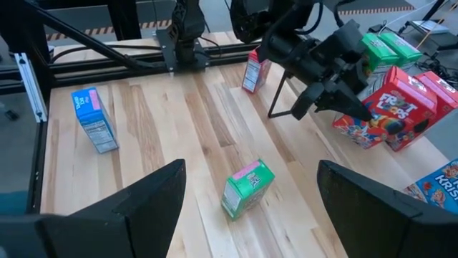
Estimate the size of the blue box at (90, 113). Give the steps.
Physical size ≈ 13.7 cm
Edge pixels: (80, 90), (108, 151)
Size in pixels = sqrt((108 - 80)^2 + (151 - 90)^2) = 67 px
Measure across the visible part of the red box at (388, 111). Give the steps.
Physical size ≈ 12.6 cm
Edge pixels: (356, 142), (419, 82)
Size in pixels = sqrt((419 - 356)^2 + (142 - 82)^2) = 87 px
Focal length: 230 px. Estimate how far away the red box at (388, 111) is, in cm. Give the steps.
Distance = focal length * physical size / size in pixels = 230 * 12.6 / 87 = 33.3 cm
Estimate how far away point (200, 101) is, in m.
0.635
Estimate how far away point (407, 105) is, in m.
0.308
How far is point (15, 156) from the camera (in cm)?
112.0
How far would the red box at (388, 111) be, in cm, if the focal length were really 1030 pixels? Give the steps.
Distance = focal length * physical size / size in pixels = 1030 * 12.6 / 87 = 149.2 cm
